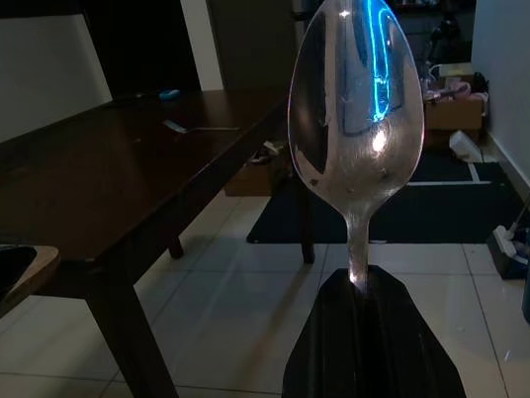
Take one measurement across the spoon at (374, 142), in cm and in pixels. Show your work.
Actual size ≈ 4.0 cm
Edges: (290, 142), (422, 142)
Size in the image = 422 - 290 = 132 px
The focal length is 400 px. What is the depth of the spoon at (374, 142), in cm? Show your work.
Depth = focal length * actual size / size in the image = 400 * 4.0 / 132 = 12.1 cm
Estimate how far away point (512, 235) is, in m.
1.56
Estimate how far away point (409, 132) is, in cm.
11.5
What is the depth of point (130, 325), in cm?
56.9
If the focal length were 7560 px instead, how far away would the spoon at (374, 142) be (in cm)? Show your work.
Depth = focal length * actual size / size in the image = 7560 * 4.0 / 132 = 229.1 cm
